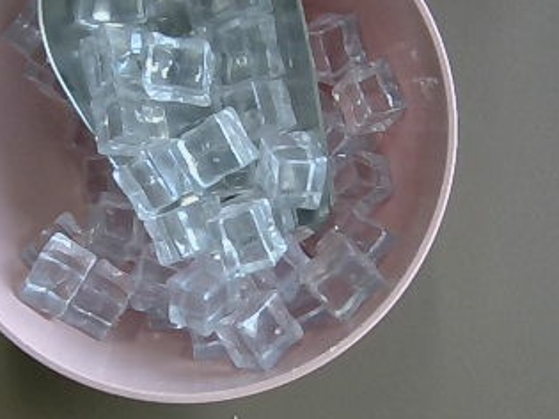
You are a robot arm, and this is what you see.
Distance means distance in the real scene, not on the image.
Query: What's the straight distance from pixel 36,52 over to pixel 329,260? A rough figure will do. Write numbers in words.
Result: one hundred forty-nine millimetres
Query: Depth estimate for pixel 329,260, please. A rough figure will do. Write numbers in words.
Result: three hundred eleven millimetres
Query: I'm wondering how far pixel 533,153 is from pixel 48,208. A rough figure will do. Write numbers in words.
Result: two hundred twenty-six millimetres
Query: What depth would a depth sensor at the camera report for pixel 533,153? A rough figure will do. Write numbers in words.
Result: three hundred ninety-two millimetres
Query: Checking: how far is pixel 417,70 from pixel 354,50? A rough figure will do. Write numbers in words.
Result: thirty-nine millimetres
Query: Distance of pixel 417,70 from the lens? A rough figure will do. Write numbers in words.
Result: three hundred twenty-one millimetres
